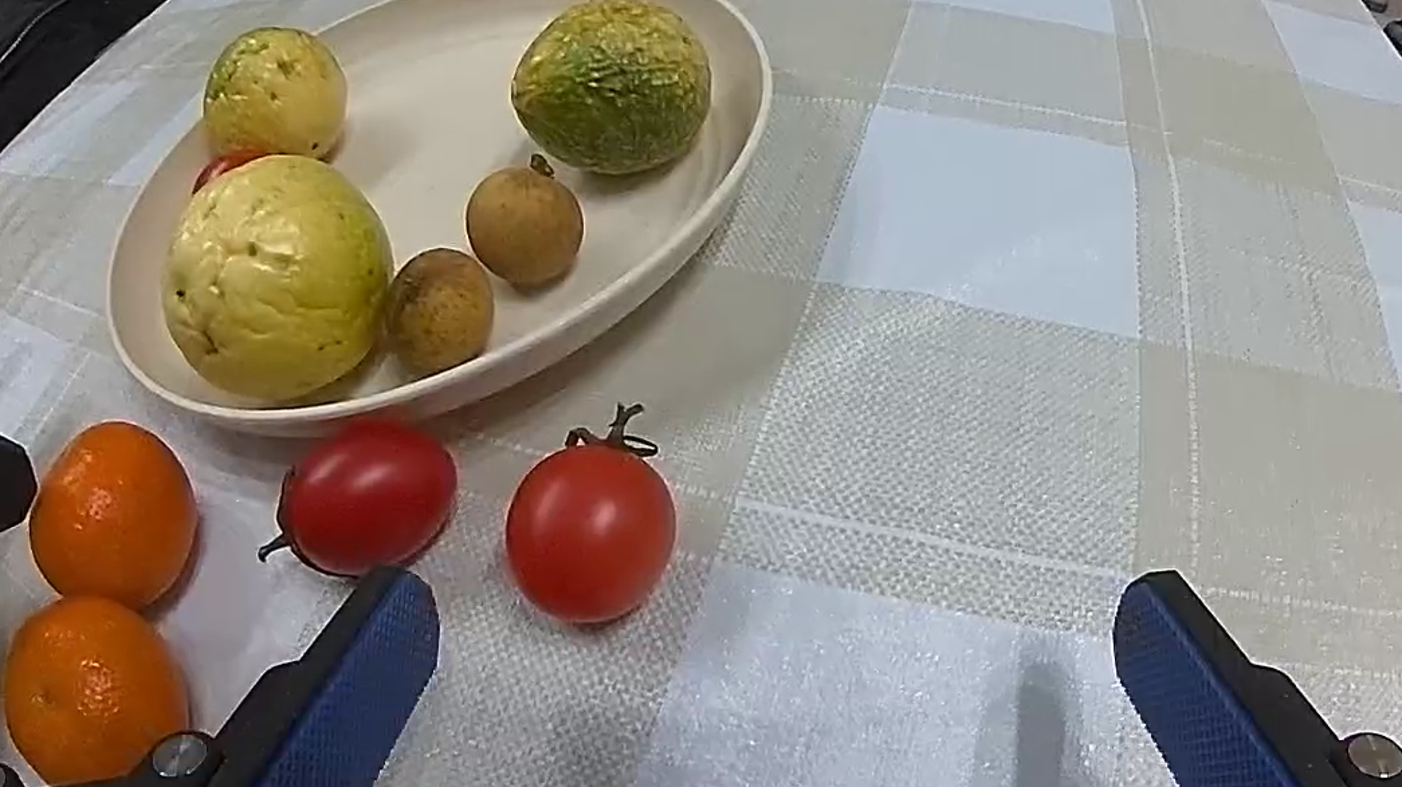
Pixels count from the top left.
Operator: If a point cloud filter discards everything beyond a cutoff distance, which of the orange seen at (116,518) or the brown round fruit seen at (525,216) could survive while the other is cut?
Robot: the orange
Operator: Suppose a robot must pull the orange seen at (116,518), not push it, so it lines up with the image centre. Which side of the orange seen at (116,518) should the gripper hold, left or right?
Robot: right
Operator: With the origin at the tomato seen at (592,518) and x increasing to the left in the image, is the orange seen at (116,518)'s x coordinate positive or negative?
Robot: positive
